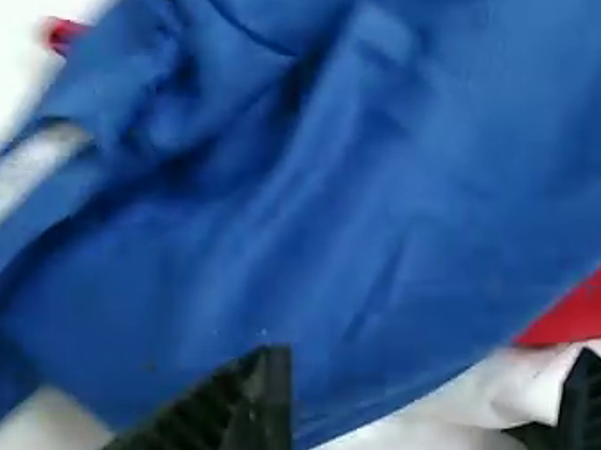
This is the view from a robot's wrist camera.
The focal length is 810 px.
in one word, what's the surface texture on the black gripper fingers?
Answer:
ridged
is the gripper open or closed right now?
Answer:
it's open, with its two fingers spread well apart.
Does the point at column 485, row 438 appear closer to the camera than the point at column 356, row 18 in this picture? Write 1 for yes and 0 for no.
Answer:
0
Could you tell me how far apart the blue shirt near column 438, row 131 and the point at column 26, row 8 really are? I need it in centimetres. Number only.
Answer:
18.7
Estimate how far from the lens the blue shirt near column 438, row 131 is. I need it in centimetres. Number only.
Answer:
17.9
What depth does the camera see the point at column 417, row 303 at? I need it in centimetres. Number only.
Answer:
17.4
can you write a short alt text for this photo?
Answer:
a close-up of wrinkled blue fabric with bits of red and white around it, seen from above a robot gripper.
